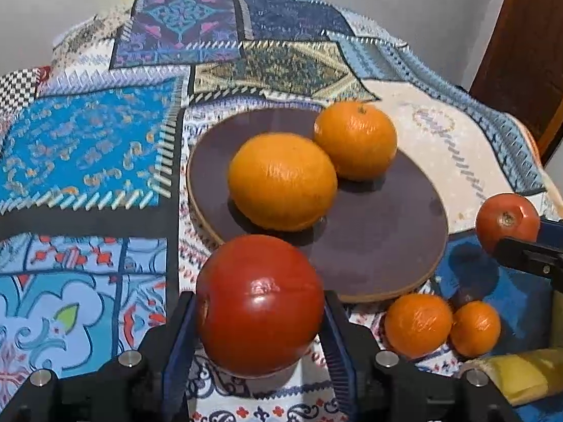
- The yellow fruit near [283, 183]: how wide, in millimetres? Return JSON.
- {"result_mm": 63}
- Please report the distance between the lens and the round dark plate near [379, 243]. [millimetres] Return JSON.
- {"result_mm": 201}
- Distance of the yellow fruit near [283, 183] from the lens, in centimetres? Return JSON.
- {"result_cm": 16.6}
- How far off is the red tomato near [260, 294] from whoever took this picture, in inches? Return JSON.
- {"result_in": 3.6}
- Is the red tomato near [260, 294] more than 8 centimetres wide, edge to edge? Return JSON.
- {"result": false}
